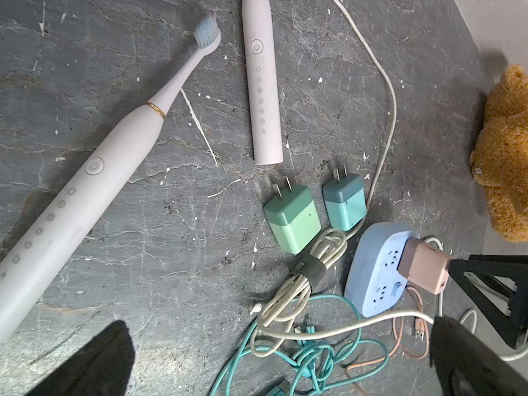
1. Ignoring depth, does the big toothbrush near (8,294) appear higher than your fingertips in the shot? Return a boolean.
true
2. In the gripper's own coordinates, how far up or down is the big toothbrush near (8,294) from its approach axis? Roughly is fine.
down by 3 centimeters
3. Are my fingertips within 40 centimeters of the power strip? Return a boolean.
true
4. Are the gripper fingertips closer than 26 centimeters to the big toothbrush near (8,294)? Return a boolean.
true
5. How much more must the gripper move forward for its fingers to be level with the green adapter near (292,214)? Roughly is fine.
16 centimeters
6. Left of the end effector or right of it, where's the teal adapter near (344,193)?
right
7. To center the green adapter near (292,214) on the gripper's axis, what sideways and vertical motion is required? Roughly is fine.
right by 1 centimeter / down by 6 centimeters
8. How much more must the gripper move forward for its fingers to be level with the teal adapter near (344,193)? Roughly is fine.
20 centimeters
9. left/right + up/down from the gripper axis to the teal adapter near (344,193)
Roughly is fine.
right by 6 centimeters, down by 7 centimeters
